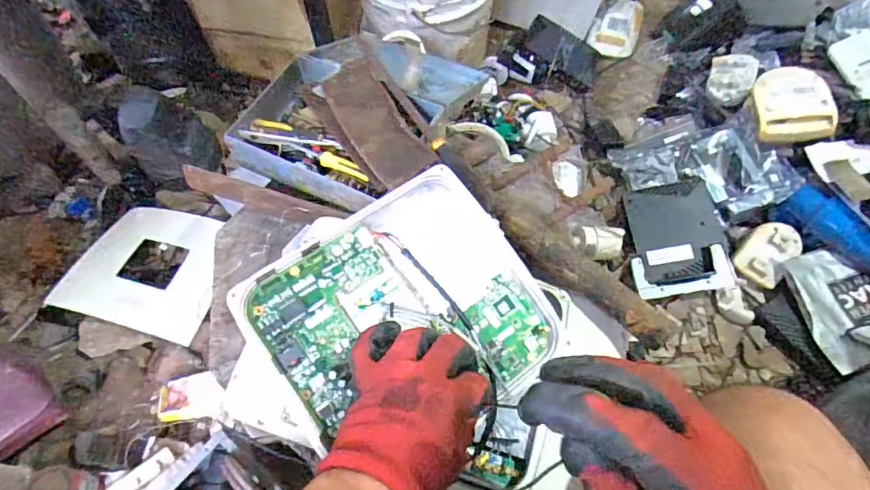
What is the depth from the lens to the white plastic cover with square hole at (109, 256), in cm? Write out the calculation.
Edges: (68, 269), (208, 310)
Real size across the line of sight ≈ 27.4 cm
Apparent size = √((208 - 68)² + (310 - 269)²) = 146 px
Focal length ≈ 500 px
Distance = focal length · real size / apparent size = 500 · 27.4 / 146 = 93.8 cm
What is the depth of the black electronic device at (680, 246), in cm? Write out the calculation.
Edges: (663, 185), (688, 294)
Real size across the line of sight ≈ 20.4 cm
Apparent size = √((688 - 663)² + (294 - 185)²) = 112 px
Distance = focal length · real size / apparent size = 500 · 20.4 / 112 = 91.1 cm
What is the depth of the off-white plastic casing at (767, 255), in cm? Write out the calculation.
Edges: (790, 225), (746, 280)
Real size across the line of sight ≈ 12.5 cm
Apparent size = √((790 - 746)² + (280 - 225)²) = 70 px
Distance = focal length · real size / apparent size = 500 · 12.5 / 70 = 89.3 cm
